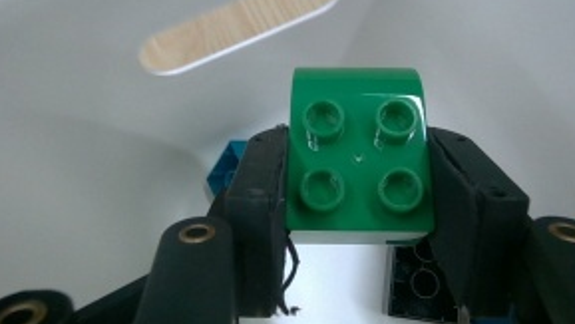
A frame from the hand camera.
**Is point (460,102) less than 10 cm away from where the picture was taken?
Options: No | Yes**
No

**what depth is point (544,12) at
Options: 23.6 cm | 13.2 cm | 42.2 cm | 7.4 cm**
13.2 cm

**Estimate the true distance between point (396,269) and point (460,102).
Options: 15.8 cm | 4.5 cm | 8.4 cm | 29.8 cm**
8.4 cm

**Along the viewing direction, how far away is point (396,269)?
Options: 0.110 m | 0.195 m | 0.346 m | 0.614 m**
0.195 m

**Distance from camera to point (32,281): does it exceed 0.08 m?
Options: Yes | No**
Yes

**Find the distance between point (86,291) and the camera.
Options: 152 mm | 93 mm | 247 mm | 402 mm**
152 mm

